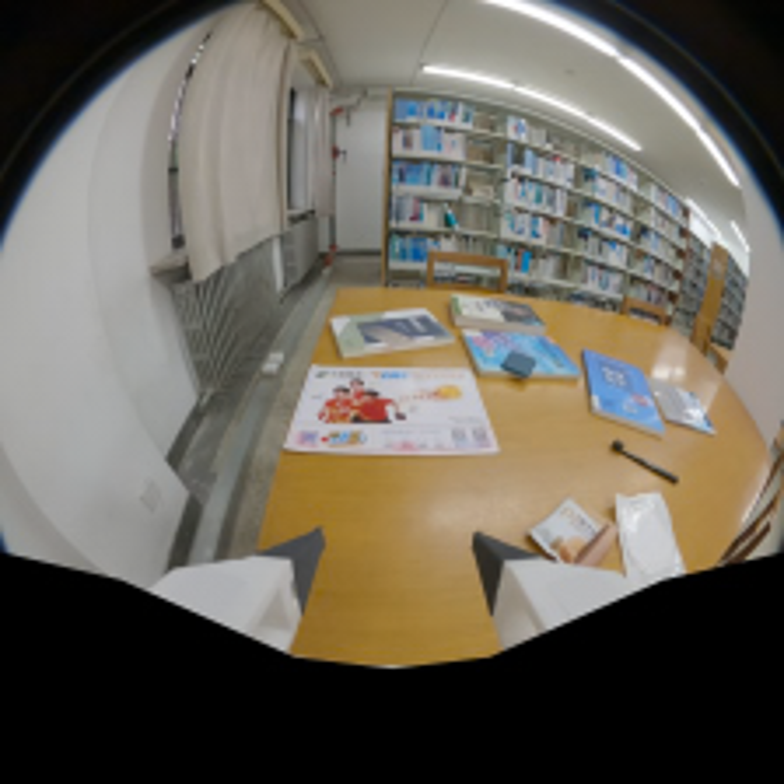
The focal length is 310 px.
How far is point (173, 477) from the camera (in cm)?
92.3
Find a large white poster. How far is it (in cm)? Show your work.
Location: (341, 411)
Opposite edges: (299, 411), (484, 411)
Size in pixels = 484 - 299 = 185 px
Real size: about 31.6 cm
Distance = focal length * real size / size in pixels = 310 * 31.6 / 185 = 53.0 cm
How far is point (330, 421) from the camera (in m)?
0.480
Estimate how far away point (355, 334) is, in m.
0.695
